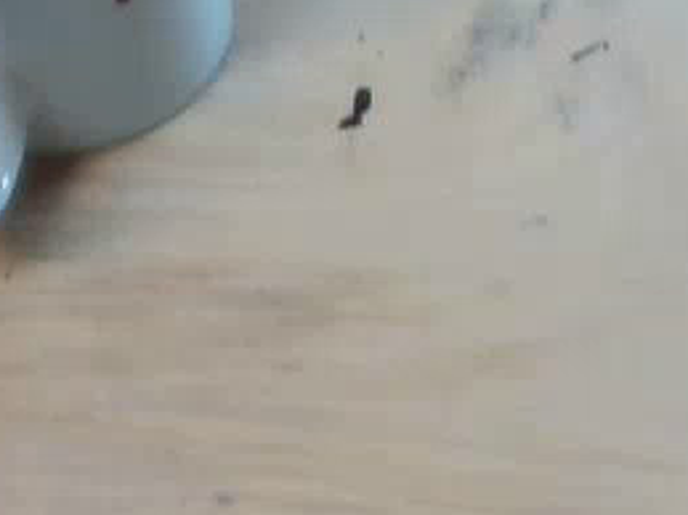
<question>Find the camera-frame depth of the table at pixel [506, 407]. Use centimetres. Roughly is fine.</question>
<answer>32</answer>
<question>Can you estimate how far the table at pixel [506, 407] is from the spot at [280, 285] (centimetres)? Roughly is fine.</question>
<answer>6</answer>
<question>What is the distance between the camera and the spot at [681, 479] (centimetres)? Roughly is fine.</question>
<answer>31</answer>
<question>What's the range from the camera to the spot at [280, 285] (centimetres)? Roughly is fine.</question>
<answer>35</answer>
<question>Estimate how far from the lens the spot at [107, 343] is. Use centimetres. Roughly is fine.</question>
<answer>34</answer>
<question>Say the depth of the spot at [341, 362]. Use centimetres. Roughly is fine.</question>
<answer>33</answer>
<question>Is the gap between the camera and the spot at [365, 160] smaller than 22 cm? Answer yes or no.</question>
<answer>No.</answer>
